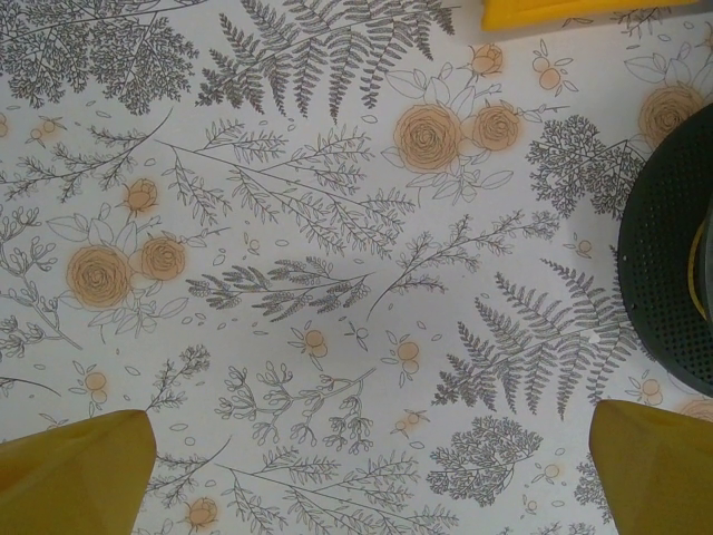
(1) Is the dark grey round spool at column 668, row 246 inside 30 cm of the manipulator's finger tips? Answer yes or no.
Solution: Yes.
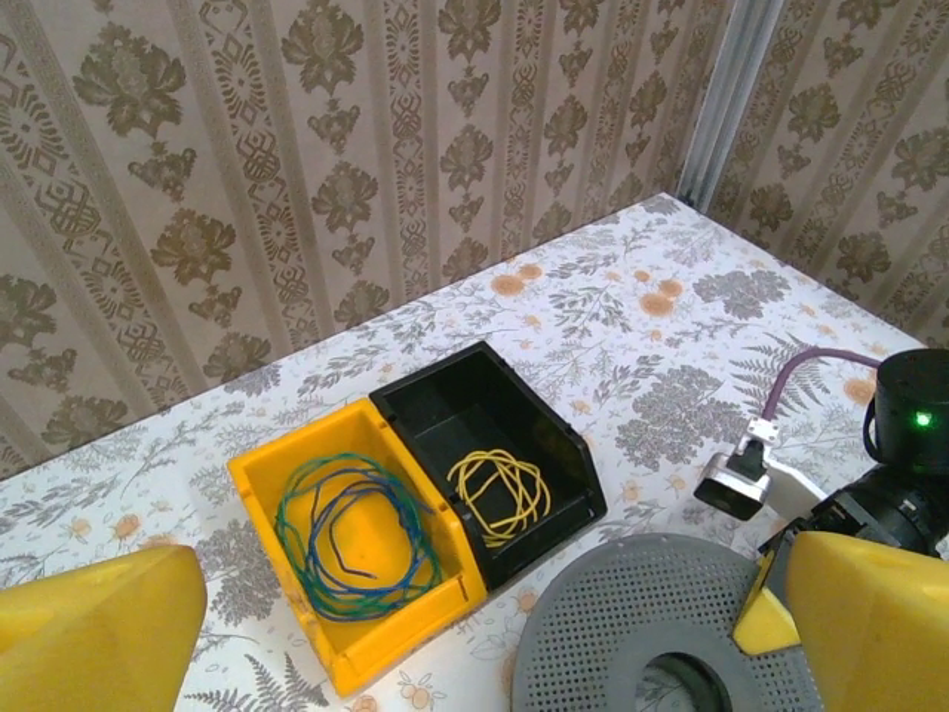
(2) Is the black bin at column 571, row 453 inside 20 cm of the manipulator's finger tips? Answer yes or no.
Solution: No.
